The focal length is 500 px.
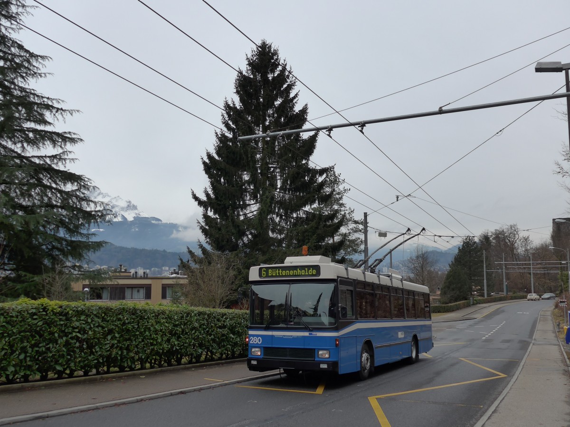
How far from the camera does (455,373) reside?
14.6 m

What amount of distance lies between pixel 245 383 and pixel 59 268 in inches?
531

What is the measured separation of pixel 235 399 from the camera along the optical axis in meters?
9.86

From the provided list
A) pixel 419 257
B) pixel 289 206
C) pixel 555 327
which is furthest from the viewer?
pixel 419 257

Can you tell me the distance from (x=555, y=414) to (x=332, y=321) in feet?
15.1

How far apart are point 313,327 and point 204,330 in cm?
483

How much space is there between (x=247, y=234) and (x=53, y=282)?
548 inches

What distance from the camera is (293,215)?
3366 centimetres

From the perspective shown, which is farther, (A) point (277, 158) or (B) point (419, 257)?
(B) point (419, 257)

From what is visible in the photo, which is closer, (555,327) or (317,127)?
(317,127)

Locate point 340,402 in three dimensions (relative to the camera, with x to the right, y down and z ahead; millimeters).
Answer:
(1070, 3661, 9742)

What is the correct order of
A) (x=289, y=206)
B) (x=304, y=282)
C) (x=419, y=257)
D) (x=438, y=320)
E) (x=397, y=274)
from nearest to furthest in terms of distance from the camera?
(x=304, y=282)
(x=397, y=274)
(x=289, y=206)
(x=438, y=320)
(x=419, y=257)

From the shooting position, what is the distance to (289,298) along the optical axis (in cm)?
1191

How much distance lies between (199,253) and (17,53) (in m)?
15.8

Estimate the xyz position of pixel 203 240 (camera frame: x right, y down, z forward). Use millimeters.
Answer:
(-5374, 1791, 33031)

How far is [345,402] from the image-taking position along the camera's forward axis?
9.74 m

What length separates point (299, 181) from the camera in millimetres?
32094

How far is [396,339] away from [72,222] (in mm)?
15650

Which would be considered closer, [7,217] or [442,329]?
[7,217]

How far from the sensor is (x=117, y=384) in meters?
11.1

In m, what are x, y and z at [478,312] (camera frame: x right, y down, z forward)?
(24.48, 12.55, 63.84)

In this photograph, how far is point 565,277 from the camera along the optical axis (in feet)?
225

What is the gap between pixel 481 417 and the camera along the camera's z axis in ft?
27.1
